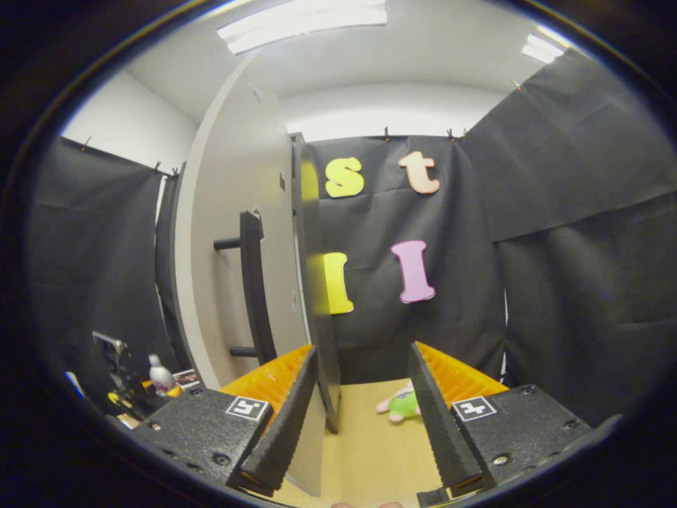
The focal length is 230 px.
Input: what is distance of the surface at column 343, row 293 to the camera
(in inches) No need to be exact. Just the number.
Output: 38
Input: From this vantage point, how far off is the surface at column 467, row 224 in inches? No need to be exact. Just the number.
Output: 36
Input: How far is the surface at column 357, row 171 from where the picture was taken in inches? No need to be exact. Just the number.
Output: 41
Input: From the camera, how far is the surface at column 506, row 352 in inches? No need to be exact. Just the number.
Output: 30
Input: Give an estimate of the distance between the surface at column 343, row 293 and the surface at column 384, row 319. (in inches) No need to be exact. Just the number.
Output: 9
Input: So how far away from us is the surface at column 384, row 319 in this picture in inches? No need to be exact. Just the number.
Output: 36
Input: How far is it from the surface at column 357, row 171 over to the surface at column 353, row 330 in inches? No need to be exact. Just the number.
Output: 33
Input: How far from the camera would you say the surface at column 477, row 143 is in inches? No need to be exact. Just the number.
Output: 34
